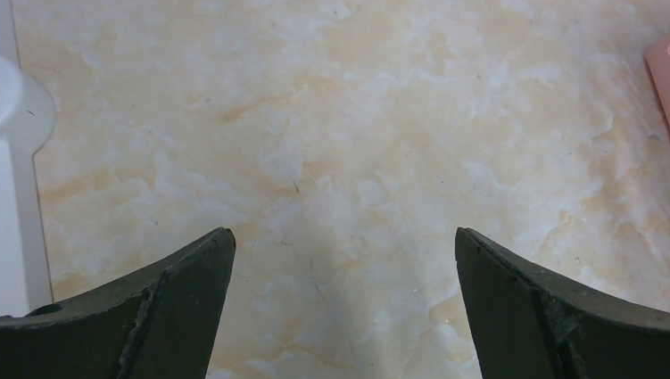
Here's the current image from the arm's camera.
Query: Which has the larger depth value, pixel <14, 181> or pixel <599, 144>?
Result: Pixel <599, 144>.
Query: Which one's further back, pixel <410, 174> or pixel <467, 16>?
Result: Pixel <467, 16>.
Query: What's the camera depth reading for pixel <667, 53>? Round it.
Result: 23 cm.
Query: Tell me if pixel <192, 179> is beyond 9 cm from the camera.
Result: Yes.
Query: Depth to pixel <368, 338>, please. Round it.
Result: 19 cm.
